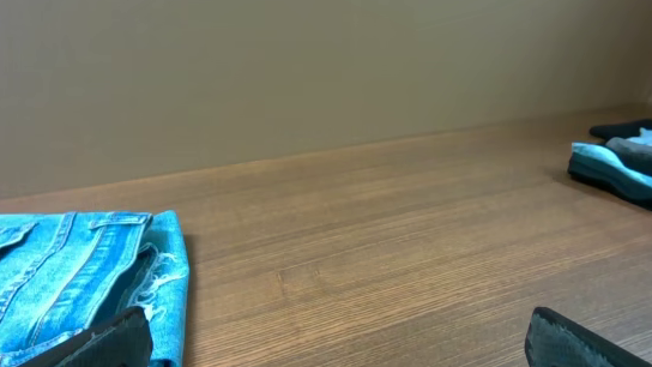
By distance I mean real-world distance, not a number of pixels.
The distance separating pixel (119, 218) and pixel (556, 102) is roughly 82.0 cm.
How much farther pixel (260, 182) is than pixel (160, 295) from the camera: 22.6 cm.
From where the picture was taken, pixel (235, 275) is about 38.5 cm away.
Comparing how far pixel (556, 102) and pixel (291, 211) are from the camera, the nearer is pixel (291, 211).
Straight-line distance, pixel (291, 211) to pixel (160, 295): 19.5 cm.
